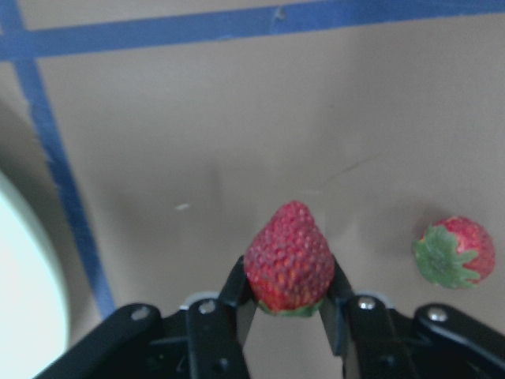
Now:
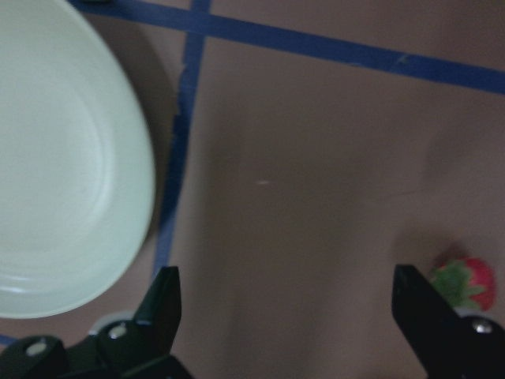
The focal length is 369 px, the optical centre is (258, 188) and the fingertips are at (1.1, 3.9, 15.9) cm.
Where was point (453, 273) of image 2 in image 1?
[435, 243]
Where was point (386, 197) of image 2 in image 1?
[329, 179]
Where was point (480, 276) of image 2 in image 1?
[467, 239]
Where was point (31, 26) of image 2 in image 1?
out of view
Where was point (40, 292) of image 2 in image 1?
out of view
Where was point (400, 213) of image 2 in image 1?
[353, 192]
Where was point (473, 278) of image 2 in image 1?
[460, 243]
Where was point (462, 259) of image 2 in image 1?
[441, 224]
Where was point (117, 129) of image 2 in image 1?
out of view
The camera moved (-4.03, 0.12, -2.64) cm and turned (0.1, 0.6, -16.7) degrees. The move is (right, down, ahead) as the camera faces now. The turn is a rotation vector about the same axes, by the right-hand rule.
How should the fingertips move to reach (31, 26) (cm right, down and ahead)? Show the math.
Match in image 1: out of view, so can't triangulate
Depth: about 17.8 cm
Right of the camera = (x - centre x) * depth / focal length = (31 - 258) * 17.8 / 369 = -11.0 cm
Down from the camera = (y - centre y) * depth / focal length = (26 - 188) * 17.8 / 369 = -7.8 cm
Offset = (right, down, depth) - fingertips = (-11.0, -7.8, 17.8) - (1.1, 3.9, 15.9) = (-12.1, -11.7, 1.9) cm
Is that point where the fingertips would close? no
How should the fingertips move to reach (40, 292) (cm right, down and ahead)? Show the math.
Match in image 1: out of view, so can't triangulate
Depth: about 23.2 cm
Right of the camera = (x - centre x) * depth / focal length = (40 - 258) * 23.2 / 369 = -13.7 cm
Down from the camera = (y - centre y) * depth / focal length = (292 - 188) * 23.2 / 369 = 6.5 cm
Offset = (right, down, depth) - fingertips = (-13.7, 6.5, 23.2) - (1.1, 3.9, 15.9) = (-14.8, 2.6, 7.3) cm
Is that point where the fingertips would close? no
